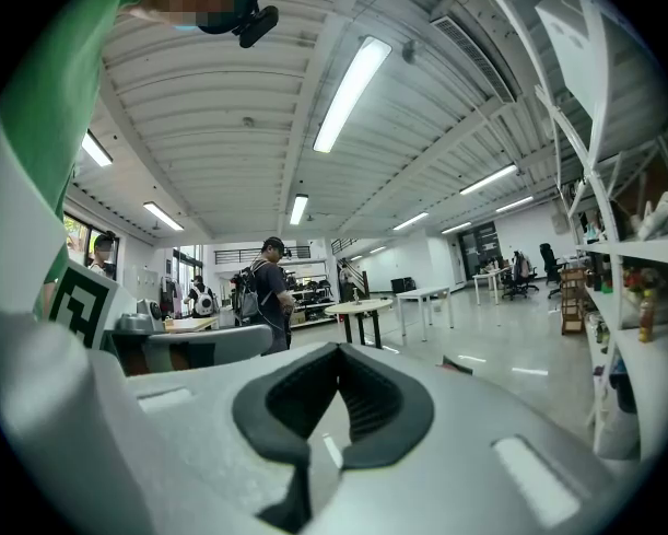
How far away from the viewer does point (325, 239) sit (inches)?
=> Point (325, 239) appears at a camera distance of 199.5 in.
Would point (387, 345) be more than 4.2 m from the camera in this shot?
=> no
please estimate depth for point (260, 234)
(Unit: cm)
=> The camera is separated from point (260, 234) by 454.4 cm.
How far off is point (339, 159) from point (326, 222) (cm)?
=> The vector from point (326, 222) to point (339, 159) has a length of 250.6 cm.
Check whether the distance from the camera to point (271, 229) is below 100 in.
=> no
